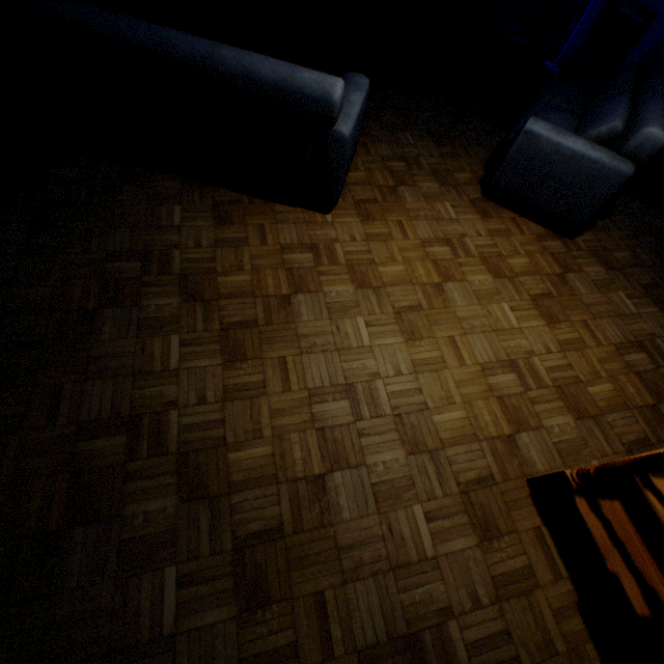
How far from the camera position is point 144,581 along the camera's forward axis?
1490 millimetres

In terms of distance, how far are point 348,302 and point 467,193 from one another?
204 centimetres

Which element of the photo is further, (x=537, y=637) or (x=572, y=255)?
(x=572, y=255)

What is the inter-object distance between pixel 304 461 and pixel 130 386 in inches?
43.2

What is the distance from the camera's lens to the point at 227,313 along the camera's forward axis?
2.28 meters

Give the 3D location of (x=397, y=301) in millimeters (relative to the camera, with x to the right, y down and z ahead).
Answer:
(509, -237, 2566)

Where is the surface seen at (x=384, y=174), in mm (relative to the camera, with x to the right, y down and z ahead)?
(540, -1619, 3420)

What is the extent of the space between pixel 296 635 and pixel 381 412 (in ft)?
3.73

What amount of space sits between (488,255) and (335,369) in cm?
187

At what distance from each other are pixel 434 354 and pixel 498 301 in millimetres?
848

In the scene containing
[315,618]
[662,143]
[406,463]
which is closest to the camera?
[315,618]

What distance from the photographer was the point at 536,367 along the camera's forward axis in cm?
244

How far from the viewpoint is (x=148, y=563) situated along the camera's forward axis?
152 centimetres

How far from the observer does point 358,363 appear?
2.23m

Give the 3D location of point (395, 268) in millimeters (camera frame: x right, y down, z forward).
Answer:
(528, -528, 2748)

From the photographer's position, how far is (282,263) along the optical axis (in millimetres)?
2590

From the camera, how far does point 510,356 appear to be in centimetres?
246

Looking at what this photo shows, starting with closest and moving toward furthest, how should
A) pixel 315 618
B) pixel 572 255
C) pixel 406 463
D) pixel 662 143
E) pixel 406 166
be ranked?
pixel 315 618
pixel 406 463
pixel 662 143
pixel 572 255
pixel 406 166

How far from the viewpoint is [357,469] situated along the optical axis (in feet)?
6.16

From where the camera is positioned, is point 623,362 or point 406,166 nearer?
point 623,362

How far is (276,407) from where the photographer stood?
1992 mm

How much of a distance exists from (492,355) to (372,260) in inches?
46.2

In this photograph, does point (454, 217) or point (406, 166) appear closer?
point (454, 217)
